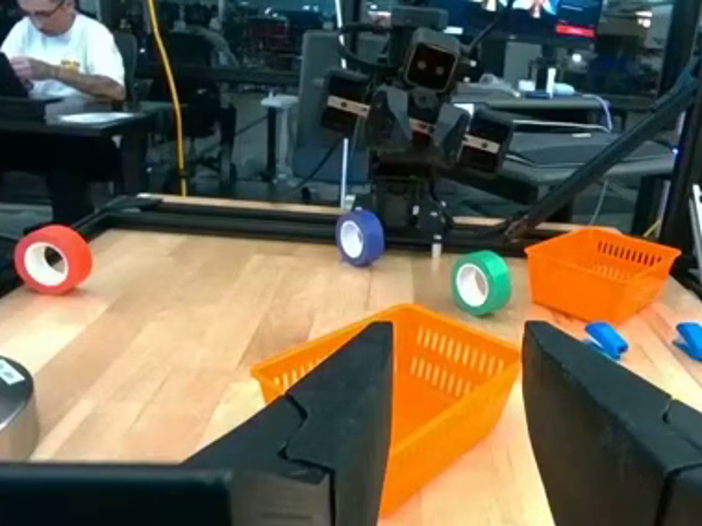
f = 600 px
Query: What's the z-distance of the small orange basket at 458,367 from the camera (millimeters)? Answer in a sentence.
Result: The small orange basket at 458,367 has a depth from the camera of 434 mm.
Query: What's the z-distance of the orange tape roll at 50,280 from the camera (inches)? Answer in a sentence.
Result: The depth of the orange tape roll at 50,280 is 22 in.
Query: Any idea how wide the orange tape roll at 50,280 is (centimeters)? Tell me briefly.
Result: The orange tape roll at 50,280 is roughly 7 cm across.
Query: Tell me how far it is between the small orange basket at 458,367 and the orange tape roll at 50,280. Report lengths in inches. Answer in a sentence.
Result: The distance separating the small orange basket at 458,367 and the orange tape roll at 50,280 is roughly 15 in.
